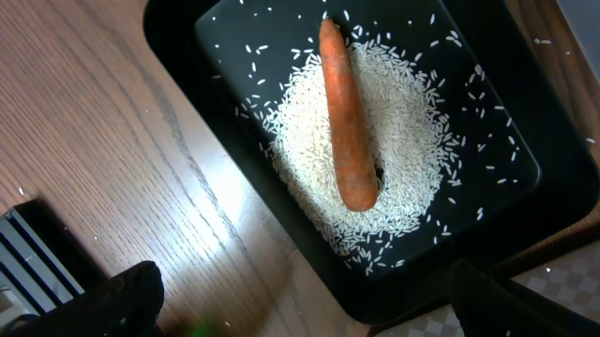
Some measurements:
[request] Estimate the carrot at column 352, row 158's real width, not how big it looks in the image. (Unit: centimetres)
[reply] The true width of the carrot at column 352, row 158 is 2.3cm.
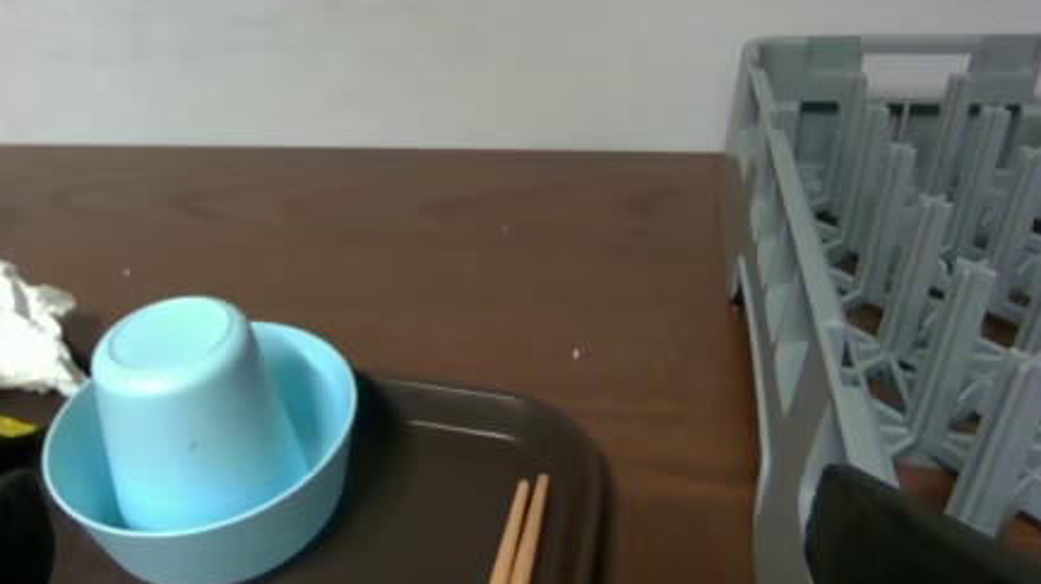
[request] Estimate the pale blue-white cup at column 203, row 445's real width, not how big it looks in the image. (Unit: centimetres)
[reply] The true width of the pale blue-white cup at column 203, row 445 is 6.0cm.
